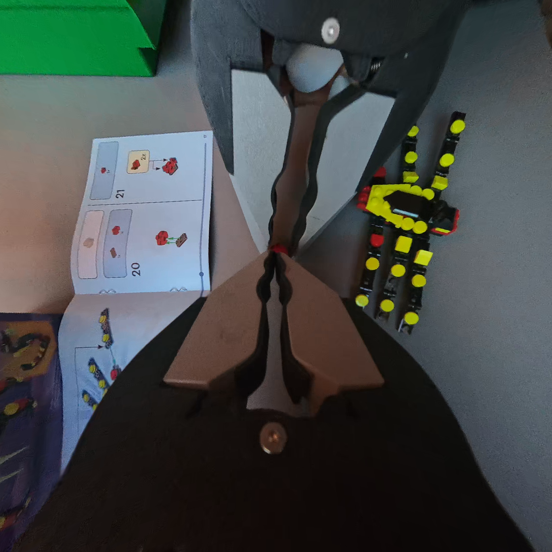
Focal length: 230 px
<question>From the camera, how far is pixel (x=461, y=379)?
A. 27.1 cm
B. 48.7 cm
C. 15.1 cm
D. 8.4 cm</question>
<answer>C</answer>
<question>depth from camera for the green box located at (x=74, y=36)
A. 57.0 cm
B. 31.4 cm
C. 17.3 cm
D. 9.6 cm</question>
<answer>C</answer>
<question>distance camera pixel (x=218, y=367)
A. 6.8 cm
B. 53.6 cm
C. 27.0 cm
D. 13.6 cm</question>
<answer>A</answer>
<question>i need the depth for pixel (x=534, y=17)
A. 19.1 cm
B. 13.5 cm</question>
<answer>A</answer>
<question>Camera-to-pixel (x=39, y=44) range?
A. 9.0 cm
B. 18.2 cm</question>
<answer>B</answer>
